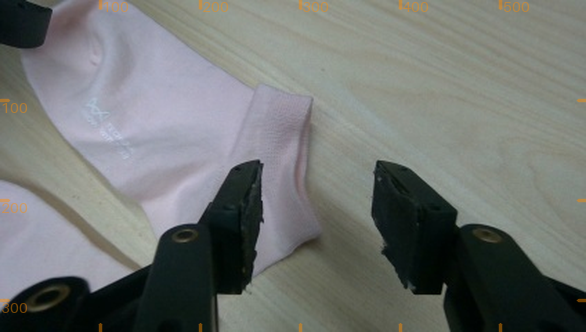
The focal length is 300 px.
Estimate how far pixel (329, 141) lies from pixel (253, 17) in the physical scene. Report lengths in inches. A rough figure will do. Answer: 3 in
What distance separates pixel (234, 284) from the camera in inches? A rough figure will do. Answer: 3 in
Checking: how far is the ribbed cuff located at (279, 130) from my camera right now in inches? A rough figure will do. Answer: 5 in
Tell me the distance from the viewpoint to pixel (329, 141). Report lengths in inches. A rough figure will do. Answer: 6 in
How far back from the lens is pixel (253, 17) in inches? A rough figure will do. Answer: 7 in
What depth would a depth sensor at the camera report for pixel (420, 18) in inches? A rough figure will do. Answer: 6 in
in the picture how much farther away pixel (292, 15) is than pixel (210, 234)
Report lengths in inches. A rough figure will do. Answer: 4 in
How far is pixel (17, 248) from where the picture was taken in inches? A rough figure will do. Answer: 6 in
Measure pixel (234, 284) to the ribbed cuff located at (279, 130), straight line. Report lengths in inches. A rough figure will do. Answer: 3 in
